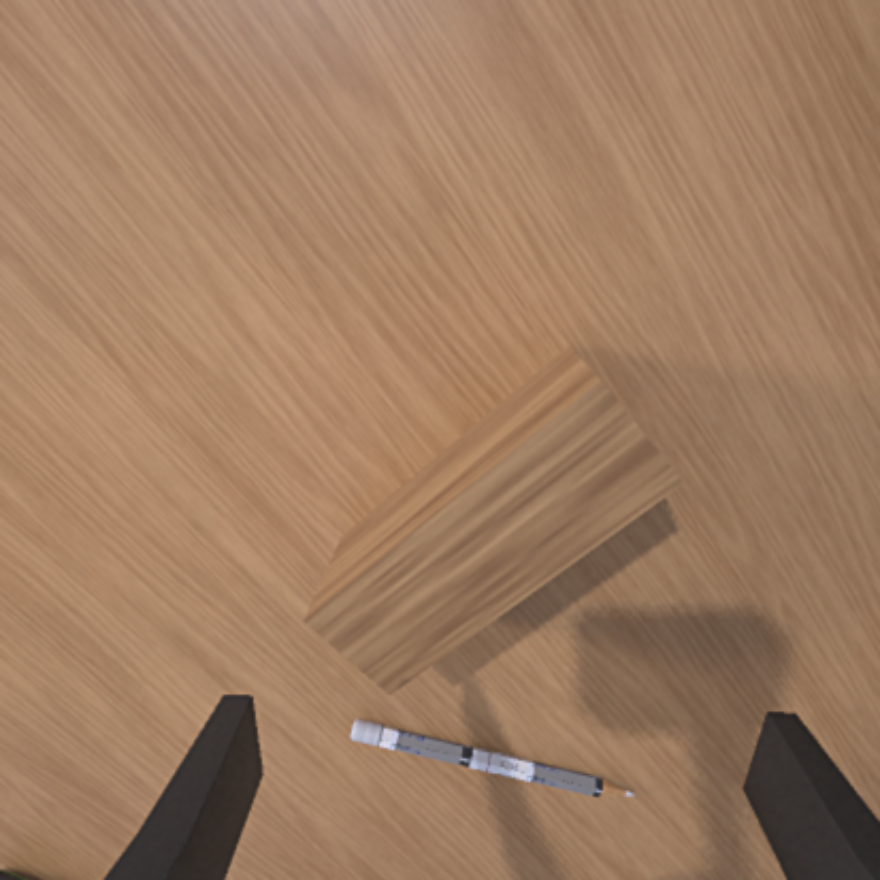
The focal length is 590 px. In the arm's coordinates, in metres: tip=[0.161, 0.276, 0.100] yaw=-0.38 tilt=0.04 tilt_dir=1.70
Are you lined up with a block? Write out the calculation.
Block: at (489, 523)
Where the gripper would land: (496, 568)
Offset right in the picture ≈ -0.003 m
Offset up in the picture ≈ 0.013 m
Picture right, in the arm's axes = (cos(yaw), sin(yaw)) = (cos(-0.38), sin(-0.38)) = (0.929, -0.371)
Picture up, in the arm's axes = (-sin(yaw), cos(yaw)) = (0.371, 0.929)
Move = offset right × picture right + offset up × picture up = -0.003 × (0.929, -0.371) + 0.013 × (0.371, 0.929) = (0.002, 0.013) m
Target = tip + move = (0.161, 0.276) + (0.002, 0.013) = (0.163, 0.289) m
Distance to move = √(0.002² + 0.013²) = 0.013 m
Lined up (within 0.02 m)? 0.013 < 0.02, so yes
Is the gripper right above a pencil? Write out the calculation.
Pencil: at (484, 759)
Where the gripper would land: (496, 568)
Offset right in the picture ≈ 0.003 m
Offset up in the picture ≈ -0.112 m
Picture right, in the arm's axes = (cos(yaw), sin(yaw)) = (cos(-0.38), sin(-0.38)) = (0.929, -0.371)
Picture up, in the arm's axes = (-sin(yaw), cos(yaw)) = (0.371, 0.929)
Move = offset right × picture right + offset up × picture up = 0.003 × (0.929, -0.371) + (-0.112) × (0.371, 0.929) = (-0.039, -0.105) m
Target = tip + move = (0.161, 0.276) + (-0.039, -0.105) = (0.122, 0.171) m
Distance to move = √((-0.039)² + (-0.105)²) = 0.112 m
Lined up (within 0.02 m)? 0.112 ≥ 0.02, so no
